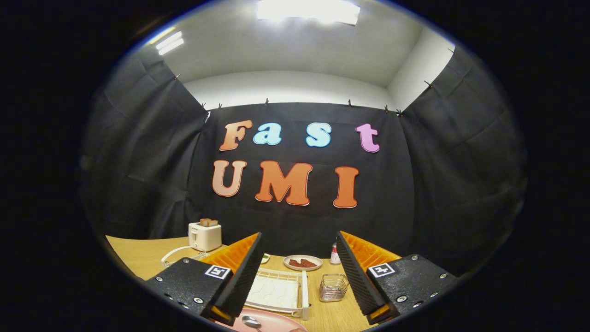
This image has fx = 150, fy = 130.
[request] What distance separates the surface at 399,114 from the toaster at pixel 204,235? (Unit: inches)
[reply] 75.9
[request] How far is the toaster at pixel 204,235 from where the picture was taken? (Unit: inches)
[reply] 21.3
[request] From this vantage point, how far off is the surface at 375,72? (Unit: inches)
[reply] 71.4
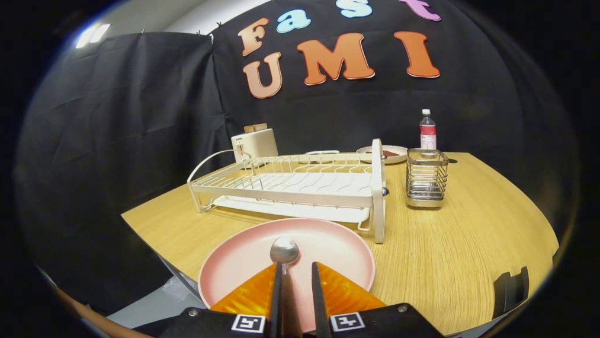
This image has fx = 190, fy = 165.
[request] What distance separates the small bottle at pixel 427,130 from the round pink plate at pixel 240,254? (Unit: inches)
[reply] 26.5
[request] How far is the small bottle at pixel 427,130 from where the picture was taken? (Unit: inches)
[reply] 21.6
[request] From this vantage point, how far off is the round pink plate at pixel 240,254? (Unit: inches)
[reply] 8.5
